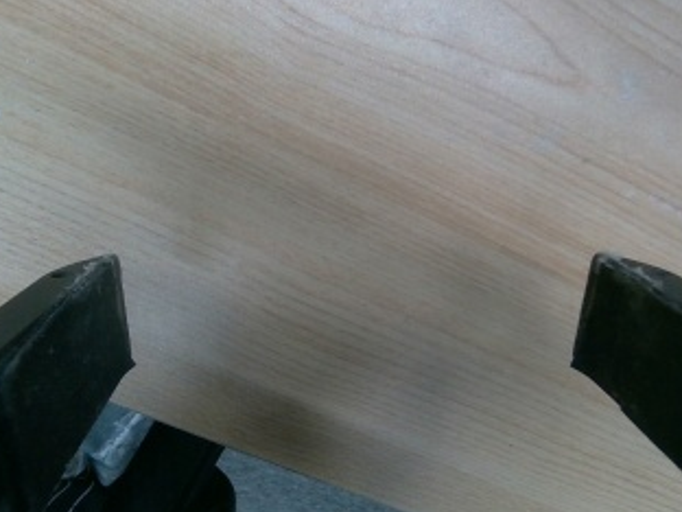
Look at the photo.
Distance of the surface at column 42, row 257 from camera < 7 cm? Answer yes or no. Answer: No
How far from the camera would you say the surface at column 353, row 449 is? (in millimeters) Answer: 130 mm
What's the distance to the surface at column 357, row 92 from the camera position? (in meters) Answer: 0.106 m
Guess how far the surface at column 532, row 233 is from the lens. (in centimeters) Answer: 11.6 cm
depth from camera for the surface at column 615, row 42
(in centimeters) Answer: 10.6 cm
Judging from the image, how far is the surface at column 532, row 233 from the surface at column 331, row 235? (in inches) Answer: 1.9 in
